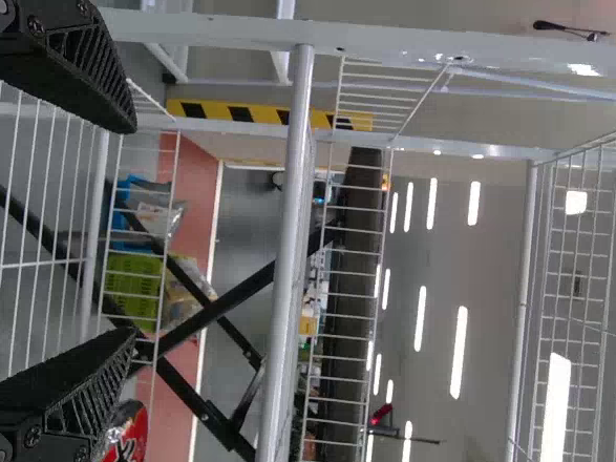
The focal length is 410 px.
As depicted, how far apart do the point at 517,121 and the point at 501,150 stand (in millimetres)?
1144

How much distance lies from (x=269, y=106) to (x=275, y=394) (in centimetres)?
142.4

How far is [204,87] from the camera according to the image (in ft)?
5.168

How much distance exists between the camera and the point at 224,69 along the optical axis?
1567mm

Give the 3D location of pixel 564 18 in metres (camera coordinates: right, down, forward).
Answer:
(0.915, -0.761, 1.482)

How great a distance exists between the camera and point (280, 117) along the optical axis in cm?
156.4

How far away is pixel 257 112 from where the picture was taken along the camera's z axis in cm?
156.1

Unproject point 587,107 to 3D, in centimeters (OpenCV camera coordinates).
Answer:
(98.6, -43.7, 146.8)

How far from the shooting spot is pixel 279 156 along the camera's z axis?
209.5 cm

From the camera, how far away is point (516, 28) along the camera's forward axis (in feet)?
4.898

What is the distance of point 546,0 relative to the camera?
4.887 ft

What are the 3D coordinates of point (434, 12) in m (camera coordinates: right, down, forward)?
(0.466, -0.805, 1.512)

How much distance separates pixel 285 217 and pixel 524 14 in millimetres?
1662

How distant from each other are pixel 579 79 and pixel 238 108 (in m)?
1.233

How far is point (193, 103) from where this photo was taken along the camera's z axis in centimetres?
157.2

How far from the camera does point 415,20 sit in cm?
151.8

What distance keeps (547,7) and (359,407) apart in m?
1.626
